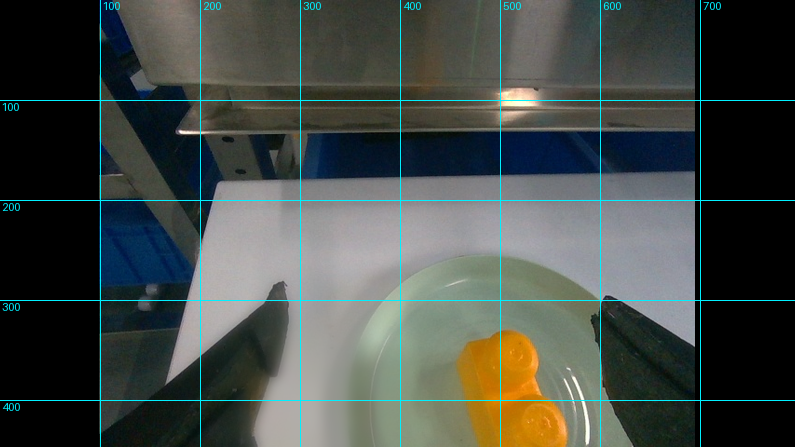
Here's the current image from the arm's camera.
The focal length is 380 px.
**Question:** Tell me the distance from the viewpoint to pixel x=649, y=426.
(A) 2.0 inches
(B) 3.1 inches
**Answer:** (B) 3.1 inches

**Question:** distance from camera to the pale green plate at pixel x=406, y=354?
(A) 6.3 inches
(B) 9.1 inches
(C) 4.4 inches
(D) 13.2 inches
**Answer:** (B) 9.1 inches

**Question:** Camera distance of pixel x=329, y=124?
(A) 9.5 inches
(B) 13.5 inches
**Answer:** (A) 9.5 inches

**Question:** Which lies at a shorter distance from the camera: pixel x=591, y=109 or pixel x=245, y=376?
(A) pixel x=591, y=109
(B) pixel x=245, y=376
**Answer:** (B) pixel x=245, y=376

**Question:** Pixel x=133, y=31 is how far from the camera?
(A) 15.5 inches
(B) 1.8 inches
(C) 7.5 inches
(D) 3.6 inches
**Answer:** (C) 7.5 inches

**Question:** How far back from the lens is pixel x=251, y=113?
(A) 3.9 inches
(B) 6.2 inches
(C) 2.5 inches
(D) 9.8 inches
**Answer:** (D) 9.8 inches

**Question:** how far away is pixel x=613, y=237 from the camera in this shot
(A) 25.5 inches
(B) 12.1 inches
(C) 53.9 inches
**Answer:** (B) 12.1 inches

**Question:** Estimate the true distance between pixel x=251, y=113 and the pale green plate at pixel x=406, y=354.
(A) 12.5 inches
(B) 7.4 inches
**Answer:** (B) 7.4 inches

